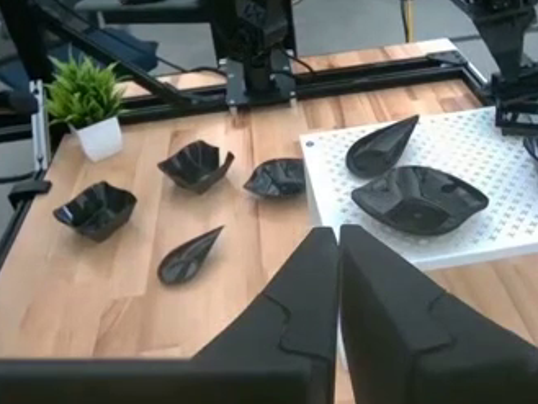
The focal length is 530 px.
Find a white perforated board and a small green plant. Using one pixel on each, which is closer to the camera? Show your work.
White perforated board: pixel (527, 224), depth ≈ 44.6 cm
Small green plant: pixel (84, 103), depth ≈ 78.8 cm
Comparison: 44.6 < 78.8
Closer: white perforated board
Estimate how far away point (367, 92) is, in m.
0.947
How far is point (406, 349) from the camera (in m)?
0.064
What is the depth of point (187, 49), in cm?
315.0
